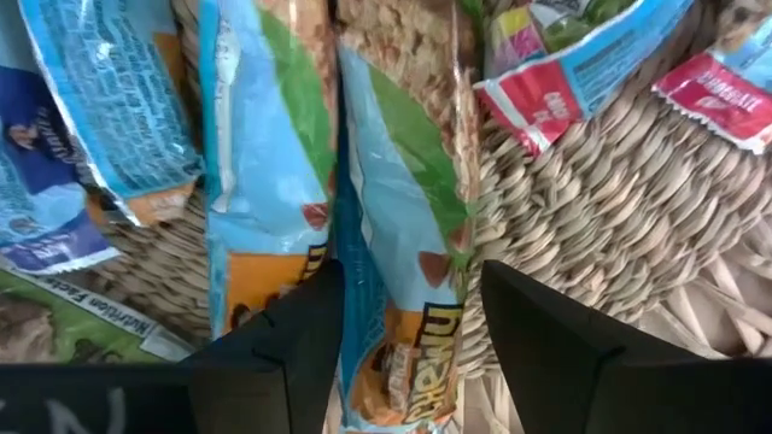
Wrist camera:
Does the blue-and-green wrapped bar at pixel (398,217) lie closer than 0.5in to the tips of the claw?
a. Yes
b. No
b. No
